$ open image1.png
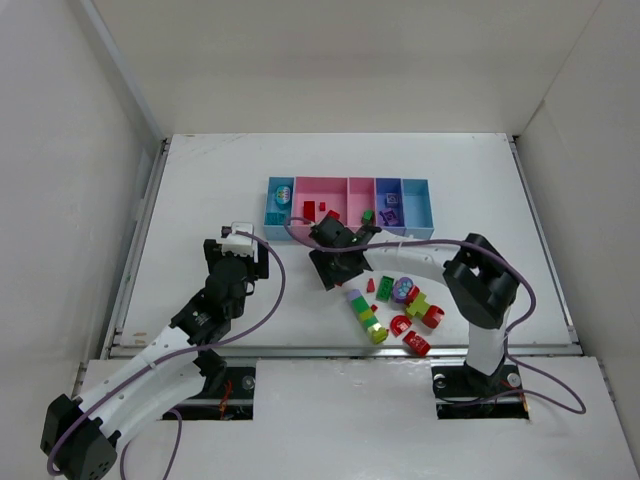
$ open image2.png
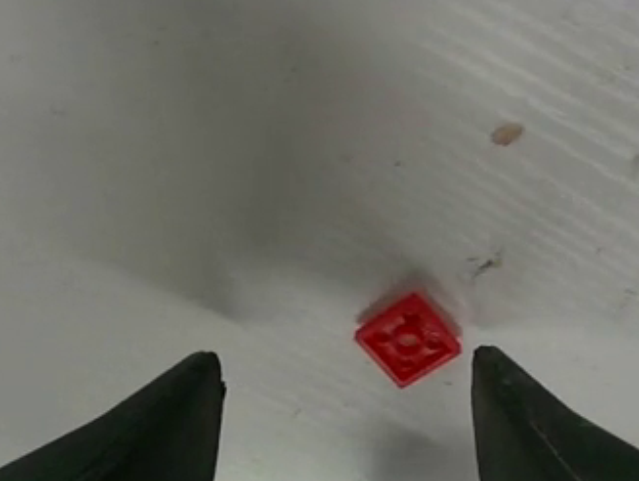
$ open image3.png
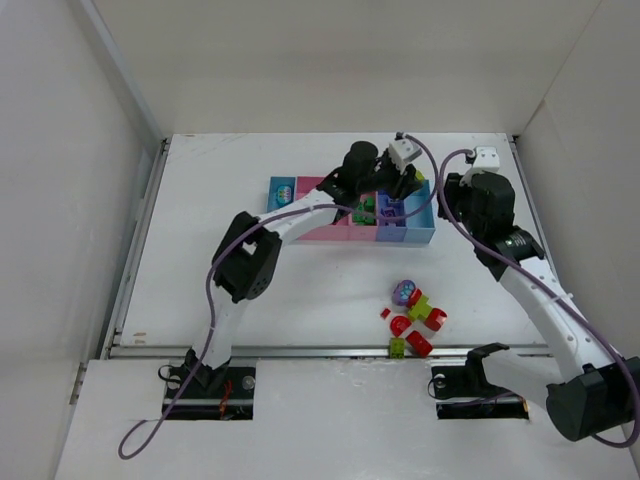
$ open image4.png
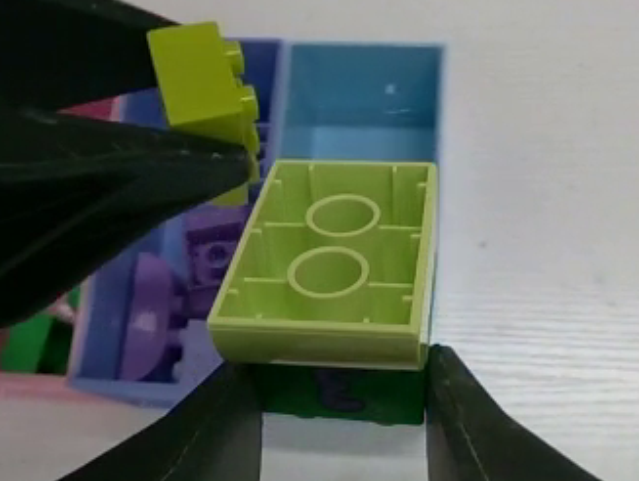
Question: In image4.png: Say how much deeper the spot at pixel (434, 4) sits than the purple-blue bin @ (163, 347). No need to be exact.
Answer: Roughly 8 centimetres farther from the camera.

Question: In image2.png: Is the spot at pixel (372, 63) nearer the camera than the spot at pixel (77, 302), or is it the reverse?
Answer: The spot at pixel (372, 63), I think.

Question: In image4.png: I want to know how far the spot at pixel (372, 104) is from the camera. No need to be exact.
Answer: Around 40 centimetres.

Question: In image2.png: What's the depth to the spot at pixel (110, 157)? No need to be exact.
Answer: I'd estimate 15 centimetres.

